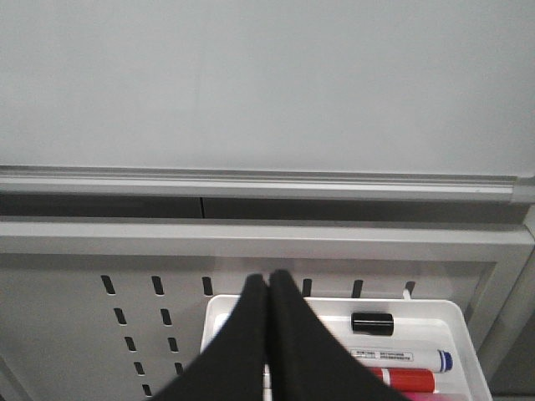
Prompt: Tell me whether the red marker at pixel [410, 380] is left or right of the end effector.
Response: Right

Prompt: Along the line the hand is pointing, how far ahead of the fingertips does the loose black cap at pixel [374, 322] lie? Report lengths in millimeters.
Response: 166mm

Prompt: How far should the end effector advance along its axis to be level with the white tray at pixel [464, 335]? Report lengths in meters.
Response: 0.154m

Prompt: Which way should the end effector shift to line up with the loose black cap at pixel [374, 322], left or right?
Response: Right

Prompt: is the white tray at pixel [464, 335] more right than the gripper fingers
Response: Yep

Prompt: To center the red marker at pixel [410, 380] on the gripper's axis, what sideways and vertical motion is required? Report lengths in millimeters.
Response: Right 99mm / down 155mm

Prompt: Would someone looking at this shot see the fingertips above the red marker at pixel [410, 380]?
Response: Yep

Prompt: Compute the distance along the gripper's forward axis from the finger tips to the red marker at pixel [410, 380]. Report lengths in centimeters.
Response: 12.5cm

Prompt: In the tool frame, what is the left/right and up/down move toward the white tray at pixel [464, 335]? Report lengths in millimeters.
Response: Right 148mm / down 141mm

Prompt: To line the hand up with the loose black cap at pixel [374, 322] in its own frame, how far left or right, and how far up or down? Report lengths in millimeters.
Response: Right 83mm / down 139mm

